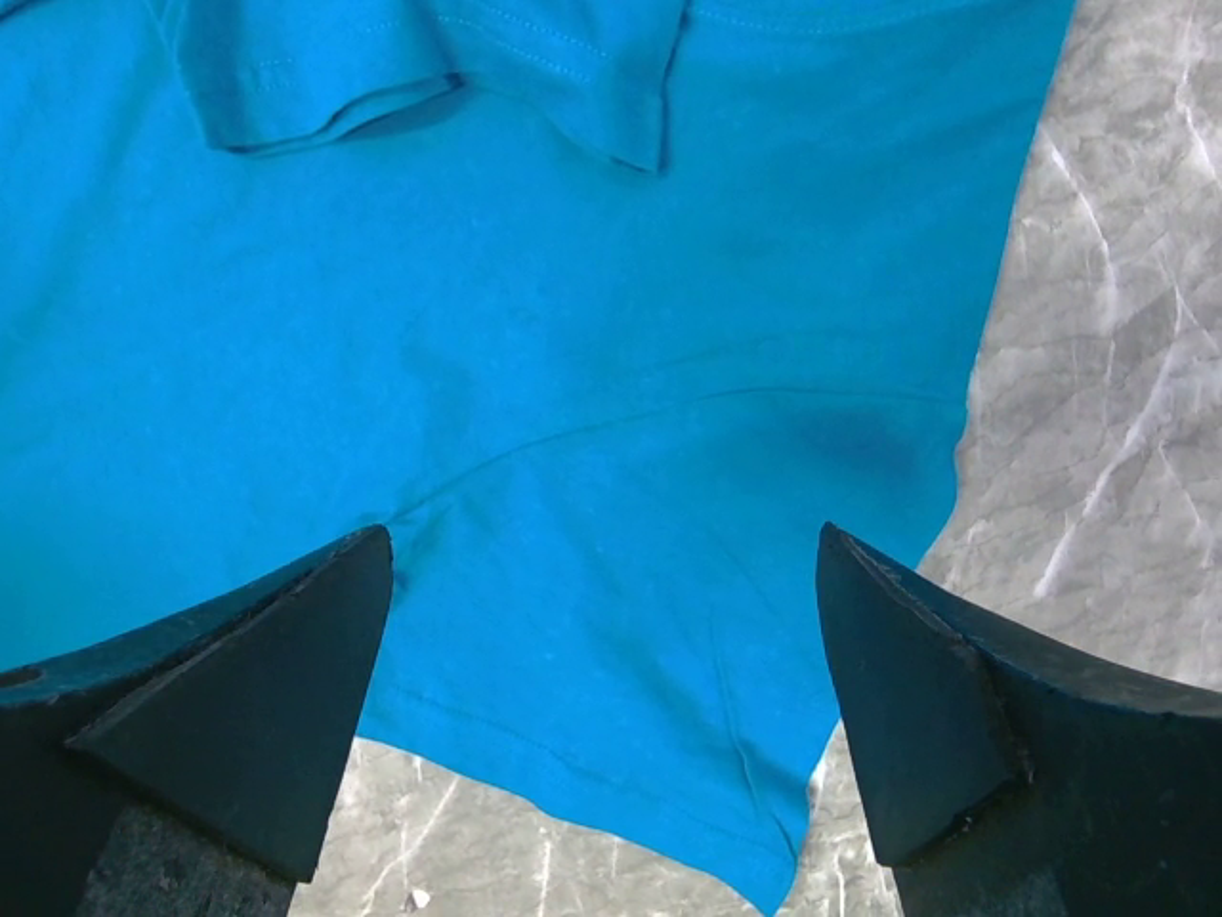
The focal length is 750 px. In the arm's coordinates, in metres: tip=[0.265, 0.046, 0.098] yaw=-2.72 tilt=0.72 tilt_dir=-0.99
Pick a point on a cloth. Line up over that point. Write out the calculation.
Cloth: pixel (596, 297)
Going straight down, the gripper lands at: (651, 466)
Offset right in the image ≈ -0.017 m
Offset up in the image ≈ 0.052 m
Image right, in the arm's axes = (cos(yaw), sin(yaw)) = (cos(-2.72), sin(-2.72)) = (-0.912, -0.409)
Image up, in the arm's axes = (-sin(yaw), cos(yaw)) = (0.409, -0.912)
Move = offset right * image right + offset up * image up = -0.017 * (-0.912, -0.409) + 0.052 * (0.409, -0.912) = (0.037, -0.040) m
New position = tip + move = (0.265, 0.046) + (0.037, -0.040) = (0.302, 0.006) m
Distance to move = sqrt(0.037^2 + (-0.040)^2) = 0.054 m
Lined up to begin with (within 0.02 m)? 0.054 >= 0.02, so no
